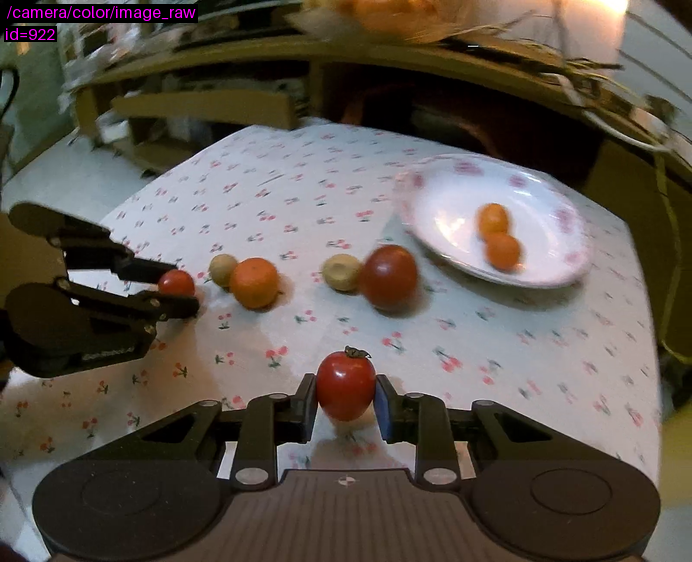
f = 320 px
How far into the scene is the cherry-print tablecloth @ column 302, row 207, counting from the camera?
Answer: 292 mm.
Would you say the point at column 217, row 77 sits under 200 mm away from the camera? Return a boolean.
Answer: False
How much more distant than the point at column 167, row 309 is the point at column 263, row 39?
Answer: 222 mm.
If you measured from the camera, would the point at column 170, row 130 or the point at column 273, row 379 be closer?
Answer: The point at column 273, row 379.
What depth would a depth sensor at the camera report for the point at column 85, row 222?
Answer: 155 mm.
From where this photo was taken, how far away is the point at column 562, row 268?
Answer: 216 mm.
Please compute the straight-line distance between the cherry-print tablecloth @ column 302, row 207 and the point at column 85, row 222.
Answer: 193 mm.
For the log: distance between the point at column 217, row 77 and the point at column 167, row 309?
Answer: 535 mm.
